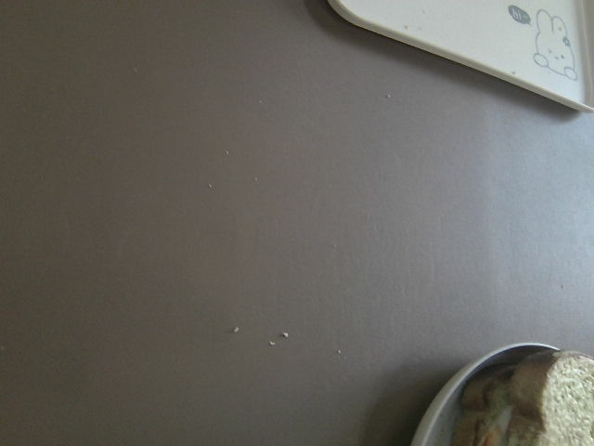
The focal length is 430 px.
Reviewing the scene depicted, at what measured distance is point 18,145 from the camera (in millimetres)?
199

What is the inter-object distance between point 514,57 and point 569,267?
0.180 metres

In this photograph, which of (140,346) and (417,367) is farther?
(417,367)

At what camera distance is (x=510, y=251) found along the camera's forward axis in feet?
1.055

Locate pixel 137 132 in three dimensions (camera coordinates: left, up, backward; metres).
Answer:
(0.083, 0.048, -0.224)

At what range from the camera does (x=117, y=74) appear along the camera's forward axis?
0.224 m

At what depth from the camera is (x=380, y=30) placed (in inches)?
11.57

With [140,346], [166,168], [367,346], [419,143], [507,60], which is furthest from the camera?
[507,60]

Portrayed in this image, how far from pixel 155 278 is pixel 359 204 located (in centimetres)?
13.0

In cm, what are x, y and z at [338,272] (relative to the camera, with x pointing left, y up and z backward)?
(-2.4, -2.8, -25.8)

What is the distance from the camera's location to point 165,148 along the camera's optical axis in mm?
228

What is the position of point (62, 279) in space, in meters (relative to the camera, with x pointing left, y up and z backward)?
(0.107, -0.025, -0.197)

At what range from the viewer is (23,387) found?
0.184 meters

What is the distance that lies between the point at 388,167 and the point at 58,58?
0.199 meters

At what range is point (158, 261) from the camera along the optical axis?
21.6 cm

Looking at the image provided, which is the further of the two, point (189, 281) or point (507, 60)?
point (507, 60)

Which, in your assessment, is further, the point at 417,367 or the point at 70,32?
the point at 417,367

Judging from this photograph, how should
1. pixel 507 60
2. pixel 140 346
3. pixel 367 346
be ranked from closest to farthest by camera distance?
pixel 140 346 < pixel 367 346 < pixel 507 60

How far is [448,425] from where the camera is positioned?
10.33 inches

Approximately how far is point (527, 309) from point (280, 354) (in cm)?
19.8

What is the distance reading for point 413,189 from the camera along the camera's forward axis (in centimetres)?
29.3

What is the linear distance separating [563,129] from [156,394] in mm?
383

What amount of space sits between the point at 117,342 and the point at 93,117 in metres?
0.111
